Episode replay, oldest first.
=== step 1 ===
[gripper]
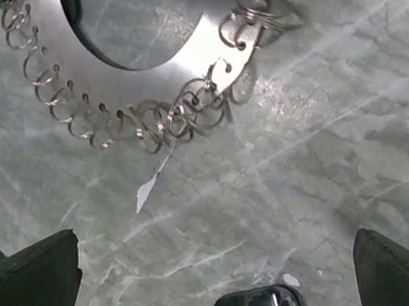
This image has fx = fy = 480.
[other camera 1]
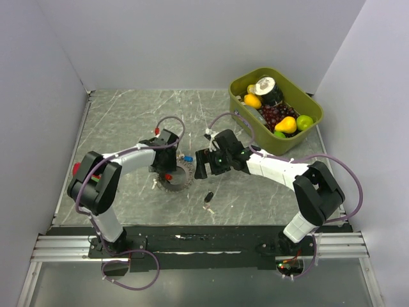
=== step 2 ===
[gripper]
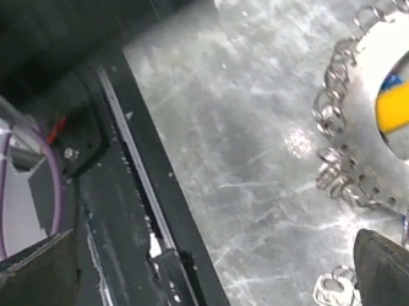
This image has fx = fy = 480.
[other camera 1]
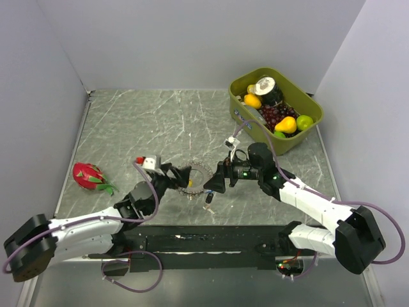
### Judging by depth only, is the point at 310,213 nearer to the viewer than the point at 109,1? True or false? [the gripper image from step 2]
false

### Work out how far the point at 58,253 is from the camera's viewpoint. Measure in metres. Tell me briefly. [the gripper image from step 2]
Maybe 0.133 metres.

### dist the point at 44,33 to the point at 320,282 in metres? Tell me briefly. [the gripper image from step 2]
Around 0.212 metres, point to point.

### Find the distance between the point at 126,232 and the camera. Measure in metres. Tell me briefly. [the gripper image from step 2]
0.405 metres, roughly.

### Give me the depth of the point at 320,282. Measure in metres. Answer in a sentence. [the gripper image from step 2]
I'd say 0.288 metres.

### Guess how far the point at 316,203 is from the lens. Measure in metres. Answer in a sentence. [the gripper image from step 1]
I'd say 0.206 metres.

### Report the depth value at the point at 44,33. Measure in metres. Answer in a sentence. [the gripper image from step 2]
It's about 0.163 metres away.

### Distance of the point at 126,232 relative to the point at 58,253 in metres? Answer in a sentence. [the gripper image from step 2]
It's about 0.276 metres.

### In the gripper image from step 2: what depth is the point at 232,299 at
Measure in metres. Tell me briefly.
0.325 metres.

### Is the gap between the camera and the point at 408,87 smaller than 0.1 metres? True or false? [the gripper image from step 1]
false

